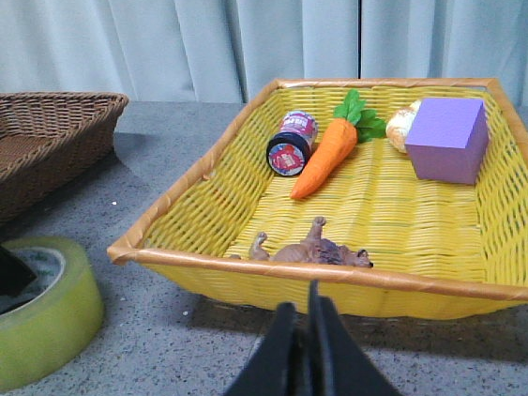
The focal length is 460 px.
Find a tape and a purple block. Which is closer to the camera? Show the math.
Tape: pixel (47, 330), depth ~ 30.7 cm
Purple block: pixel (446, 140), depth ~ 43.7 cm
Comparison: 30.7 < 43.7
Closer to the camera: tape
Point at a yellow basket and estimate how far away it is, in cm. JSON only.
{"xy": [460, 251], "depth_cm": 38.6}
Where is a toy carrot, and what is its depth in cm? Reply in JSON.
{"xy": [354, 126], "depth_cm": 56.4}
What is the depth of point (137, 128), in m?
0.708
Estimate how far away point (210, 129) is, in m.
0.685
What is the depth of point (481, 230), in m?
0.404
